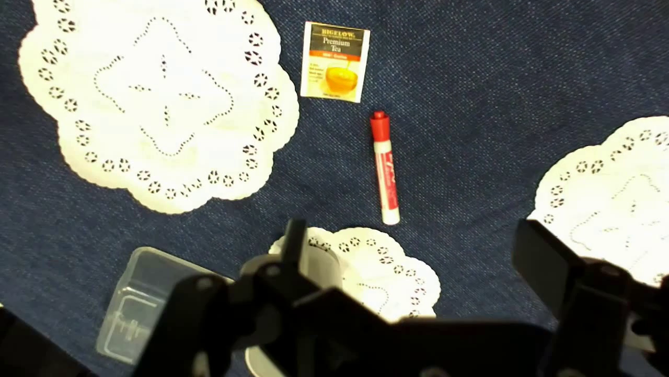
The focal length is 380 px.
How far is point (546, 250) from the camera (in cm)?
13.5
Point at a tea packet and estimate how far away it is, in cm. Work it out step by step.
Position in the image: (334, 62)
Opposite edges: (329, 98), (338, 26)
Apparent span = √((338 - 329)² + (98 - 26)²) = 73 px
Physical span ≈ 6.2 cm
Distance from the camera = focal length · physical span / apparent span = 380 · 6.2 / 73 = 32.3 cm
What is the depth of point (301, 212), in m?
0.418
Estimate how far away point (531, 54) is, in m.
0.347
